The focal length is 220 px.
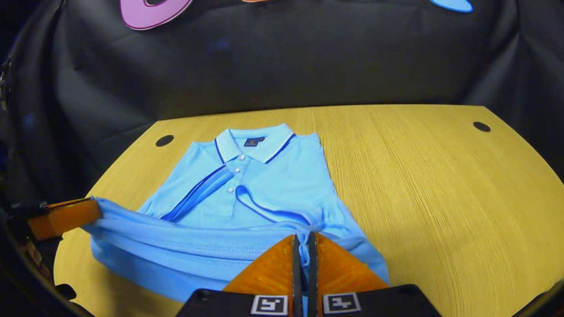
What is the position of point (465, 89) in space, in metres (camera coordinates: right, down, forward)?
(0.580, -0.246, 0.449)

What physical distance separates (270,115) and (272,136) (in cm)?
11.5

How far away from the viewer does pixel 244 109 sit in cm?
56.7

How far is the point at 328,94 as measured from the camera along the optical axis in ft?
1.708

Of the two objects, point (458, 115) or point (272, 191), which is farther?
point (458, 115)

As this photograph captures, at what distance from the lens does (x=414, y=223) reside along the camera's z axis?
0.704 feet

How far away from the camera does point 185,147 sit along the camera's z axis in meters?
0.451

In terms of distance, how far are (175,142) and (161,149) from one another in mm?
42

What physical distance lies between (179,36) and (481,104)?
3.235 ft

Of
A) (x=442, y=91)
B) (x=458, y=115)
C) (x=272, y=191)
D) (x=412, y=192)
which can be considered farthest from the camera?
(x=442, y=91)

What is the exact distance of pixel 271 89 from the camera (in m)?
0.520

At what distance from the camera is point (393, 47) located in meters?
0.405

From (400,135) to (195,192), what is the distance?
395 millimetres

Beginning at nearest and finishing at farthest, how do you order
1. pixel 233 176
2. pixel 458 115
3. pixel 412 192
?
pixel 412 192 < pixel 233 176 < pixel 458 115

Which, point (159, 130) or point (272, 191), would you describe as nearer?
point (272, 191)

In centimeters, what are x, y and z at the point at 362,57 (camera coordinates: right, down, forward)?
(19.2, -28.2, 43.5)

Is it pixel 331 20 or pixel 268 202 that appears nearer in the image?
pixel 268 202

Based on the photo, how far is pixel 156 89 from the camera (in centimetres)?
51.4

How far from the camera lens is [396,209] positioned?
9.39 inches

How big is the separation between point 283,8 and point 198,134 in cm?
40.0

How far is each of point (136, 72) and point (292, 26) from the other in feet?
1.548

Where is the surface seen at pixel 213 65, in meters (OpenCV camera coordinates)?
(-0.181, -0.263, 0.471)

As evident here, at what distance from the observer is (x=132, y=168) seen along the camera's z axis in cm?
39.8
